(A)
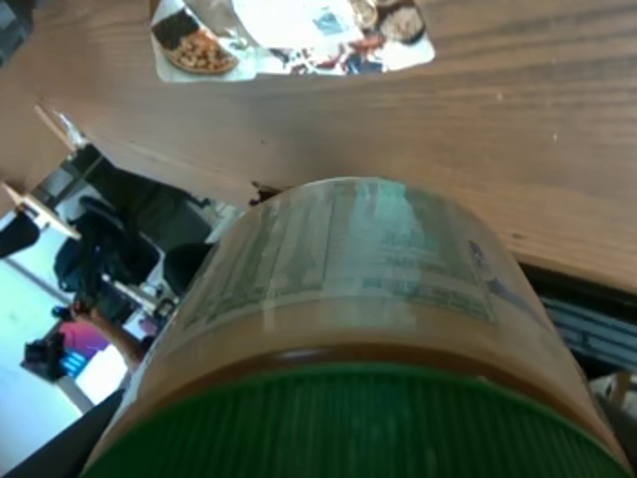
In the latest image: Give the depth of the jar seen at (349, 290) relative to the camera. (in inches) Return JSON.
{"result_in": 2.8}

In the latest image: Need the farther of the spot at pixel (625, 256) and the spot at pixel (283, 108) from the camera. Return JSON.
{"result": "spot at pixel (283, 108)"}

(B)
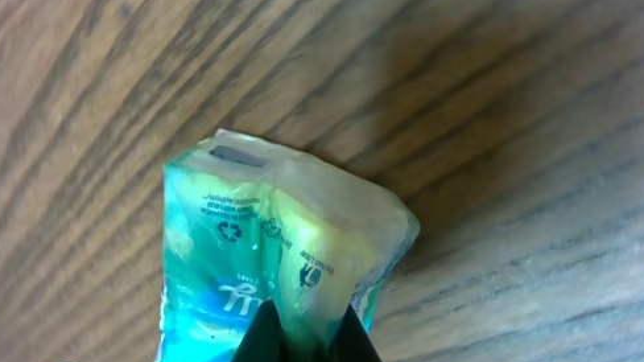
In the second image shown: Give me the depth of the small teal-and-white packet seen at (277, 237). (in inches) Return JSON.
{"result_in": 3.2}

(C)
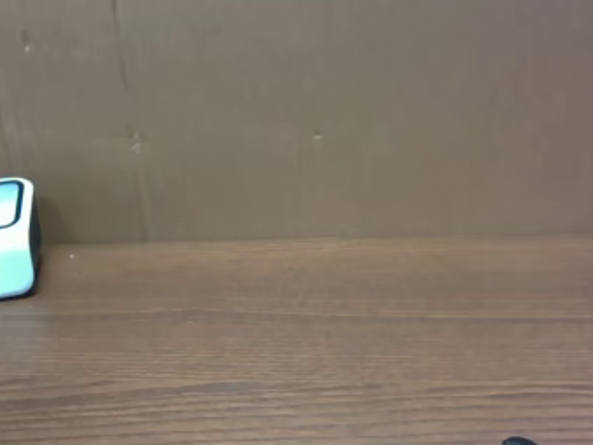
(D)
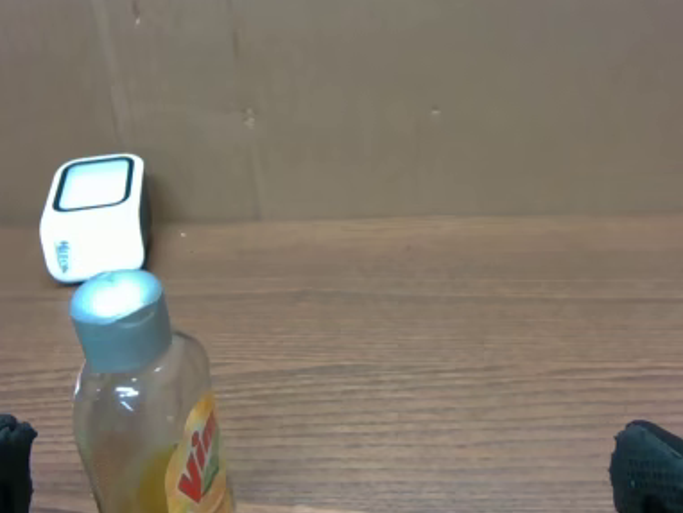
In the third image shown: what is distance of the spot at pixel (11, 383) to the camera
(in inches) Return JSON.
{"result_in": 15.7}

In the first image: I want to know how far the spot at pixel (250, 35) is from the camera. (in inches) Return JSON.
{"result_in": 11.0}

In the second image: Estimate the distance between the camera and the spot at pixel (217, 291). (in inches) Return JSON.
{"result_in": 3.9}

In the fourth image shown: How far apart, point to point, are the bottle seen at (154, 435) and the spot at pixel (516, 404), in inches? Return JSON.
{"result_in": 9.5}

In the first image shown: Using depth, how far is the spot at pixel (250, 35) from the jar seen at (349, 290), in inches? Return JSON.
{"result_in": 9.3}

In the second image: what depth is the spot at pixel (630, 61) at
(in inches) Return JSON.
{"result_in": 2.9}

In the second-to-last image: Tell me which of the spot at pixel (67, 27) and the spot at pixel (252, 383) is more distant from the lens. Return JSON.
{"result": "spot at pixel (67, 27)"}

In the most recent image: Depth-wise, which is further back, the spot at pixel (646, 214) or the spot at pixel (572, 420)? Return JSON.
{"result": "spot at pixel (646, 214)"}

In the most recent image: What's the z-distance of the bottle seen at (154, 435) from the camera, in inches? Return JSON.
{"result_in": 8.1}

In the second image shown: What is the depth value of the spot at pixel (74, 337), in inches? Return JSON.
{"result_in": 5.9}

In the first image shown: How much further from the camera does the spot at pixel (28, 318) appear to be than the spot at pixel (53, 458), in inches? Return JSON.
{"result_in": 179.7}

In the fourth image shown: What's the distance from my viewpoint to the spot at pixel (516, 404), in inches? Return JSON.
{"result_in": 14.5}

